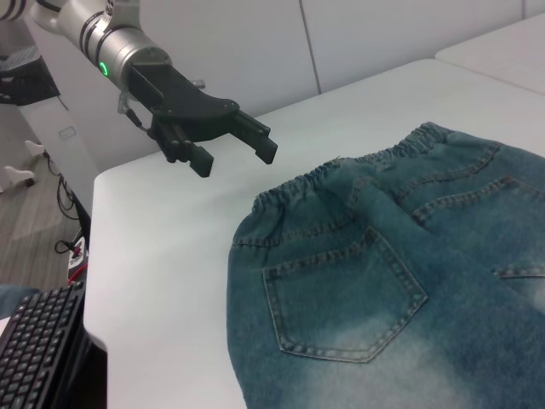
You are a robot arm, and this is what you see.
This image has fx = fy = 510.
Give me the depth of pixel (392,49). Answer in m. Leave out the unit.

0.879

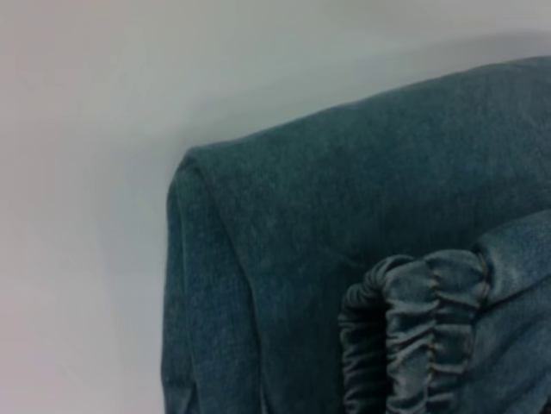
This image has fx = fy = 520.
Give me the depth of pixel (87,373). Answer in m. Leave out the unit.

0.176

